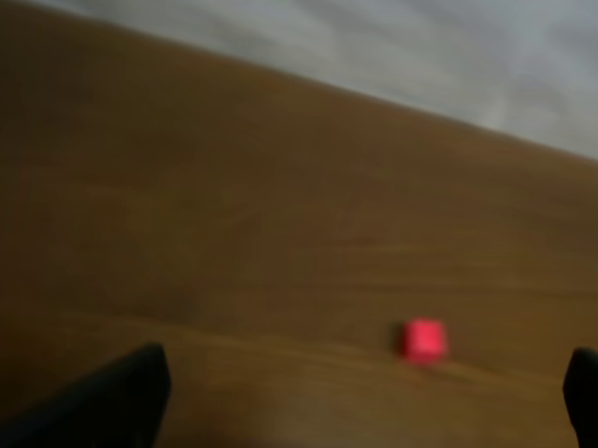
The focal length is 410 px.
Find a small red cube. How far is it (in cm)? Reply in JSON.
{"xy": [425, 337], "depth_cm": 32.6}
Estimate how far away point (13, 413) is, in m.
0.24
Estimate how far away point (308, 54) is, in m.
0.56
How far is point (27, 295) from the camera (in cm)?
28.6
